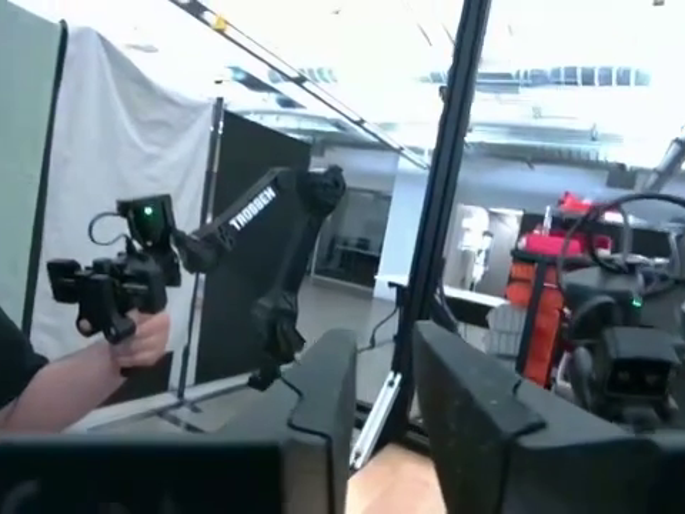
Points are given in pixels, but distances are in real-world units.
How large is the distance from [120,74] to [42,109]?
36.5 centimetres

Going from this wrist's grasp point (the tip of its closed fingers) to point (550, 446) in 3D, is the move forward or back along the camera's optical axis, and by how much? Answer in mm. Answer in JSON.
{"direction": "back", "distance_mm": 56}

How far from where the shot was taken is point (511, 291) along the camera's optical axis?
8.361 feet

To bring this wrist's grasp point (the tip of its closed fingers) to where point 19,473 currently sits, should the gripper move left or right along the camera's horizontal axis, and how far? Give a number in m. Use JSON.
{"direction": "left", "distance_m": 0.035}

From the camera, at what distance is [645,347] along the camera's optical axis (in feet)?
1.130

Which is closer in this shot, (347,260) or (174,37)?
(174,37)

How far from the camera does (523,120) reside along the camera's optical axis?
413.8 centimetres

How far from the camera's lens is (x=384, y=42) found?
333.6 centimetres

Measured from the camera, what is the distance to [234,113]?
8.104 ft

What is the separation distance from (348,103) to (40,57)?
9.260 ft

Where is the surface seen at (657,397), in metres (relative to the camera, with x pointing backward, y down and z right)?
(-0.349, 0.107, 0.240)

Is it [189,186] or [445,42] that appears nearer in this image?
[189,186]

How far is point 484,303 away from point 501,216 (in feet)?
3.417

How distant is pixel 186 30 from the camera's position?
2.899 m

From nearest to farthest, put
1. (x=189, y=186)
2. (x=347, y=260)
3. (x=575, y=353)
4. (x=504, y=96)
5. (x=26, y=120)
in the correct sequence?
(x=575, y=353), (x=26, y=120), (x=189, y=186), (x=504, y=96), (x=347, y=260)

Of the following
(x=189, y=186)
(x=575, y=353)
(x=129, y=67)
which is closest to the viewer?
(x=575, y=353)

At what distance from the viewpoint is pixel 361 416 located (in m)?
0.731

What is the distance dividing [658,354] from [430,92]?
159.41 inches

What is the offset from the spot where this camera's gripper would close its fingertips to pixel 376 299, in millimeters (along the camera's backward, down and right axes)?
(-4282, 382, 311)

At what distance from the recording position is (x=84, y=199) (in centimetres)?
184.9

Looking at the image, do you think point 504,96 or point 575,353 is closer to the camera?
point 575,353

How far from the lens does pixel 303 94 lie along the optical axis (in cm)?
394.1

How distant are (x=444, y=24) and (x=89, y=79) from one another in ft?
7.567

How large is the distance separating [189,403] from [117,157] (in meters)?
1.382

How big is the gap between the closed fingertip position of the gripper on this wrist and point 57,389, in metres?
0.550

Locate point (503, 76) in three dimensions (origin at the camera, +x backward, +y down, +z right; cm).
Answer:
(-364.8, -143.2, 127.5)

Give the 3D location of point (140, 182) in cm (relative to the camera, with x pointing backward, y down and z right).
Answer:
(-205.0, -33.5, -90.1)
